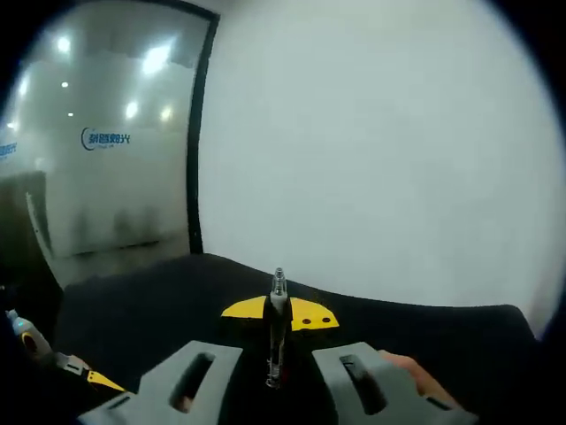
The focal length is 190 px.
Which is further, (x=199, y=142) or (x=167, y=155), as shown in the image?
(x=199, y=142)

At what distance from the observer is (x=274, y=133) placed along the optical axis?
0.53 m

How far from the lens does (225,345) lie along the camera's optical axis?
0.185ft

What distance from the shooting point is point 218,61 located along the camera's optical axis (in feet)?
2.27

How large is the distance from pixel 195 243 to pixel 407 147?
0.93 meters

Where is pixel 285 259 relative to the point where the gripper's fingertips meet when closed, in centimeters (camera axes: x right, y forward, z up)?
(0.1, 42.2, -8.8)

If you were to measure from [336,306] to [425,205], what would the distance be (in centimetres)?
30.4

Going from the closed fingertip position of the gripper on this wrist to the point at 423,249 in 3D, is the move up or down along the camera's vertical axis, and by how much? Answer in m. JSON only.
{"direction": "down", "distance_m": 0.026}

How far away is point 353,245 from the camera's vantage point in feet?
1.39

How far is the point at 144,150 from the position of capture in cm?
62.3

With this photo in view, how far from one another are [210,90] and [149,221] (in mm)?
687

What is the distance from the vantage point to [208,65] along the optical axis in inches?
29.67

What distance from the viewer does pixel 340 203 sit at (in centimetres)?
43.4

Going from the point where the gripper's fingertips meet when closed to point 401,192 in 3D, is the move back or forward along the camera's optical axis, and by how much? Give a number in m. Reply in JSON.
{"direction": "forward", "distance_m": 0.215}

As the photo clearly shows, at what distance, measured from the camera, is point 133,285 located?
419mm

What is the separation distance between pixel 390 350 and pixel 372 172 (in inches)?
14.43

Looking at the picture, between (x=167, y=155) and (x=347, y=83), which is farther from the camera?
(x=167, y=155)

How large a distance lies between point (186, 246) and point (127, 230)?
311 millimetres

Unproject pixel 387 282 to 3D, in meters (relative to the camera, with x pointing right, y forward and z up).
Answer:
(0.255, 0.372, -0.169)

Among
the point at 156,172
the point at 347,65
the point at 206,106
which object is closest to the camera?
the point at 347,65

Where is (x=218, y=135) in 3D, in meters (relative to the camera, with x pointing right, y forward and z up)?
(-0.258, 0.699, 0.321)

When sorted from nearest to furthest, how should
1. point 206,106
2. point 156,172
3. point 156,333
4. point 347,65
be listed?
point 156,333, point 347,65, point 156,172, point 206,106

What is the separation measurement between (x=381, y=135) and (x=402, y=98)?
113 millimetres

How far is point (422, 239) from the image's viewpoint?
32.0 cm

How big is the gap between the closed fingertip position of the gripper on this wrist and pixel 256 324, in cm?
5.9

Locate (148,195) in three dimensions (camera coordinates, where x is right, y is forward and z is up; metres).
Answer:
(-0.579, 0.661, 0.074)

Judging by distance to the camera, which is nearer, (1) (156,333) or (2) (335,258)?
(1) (156,333)
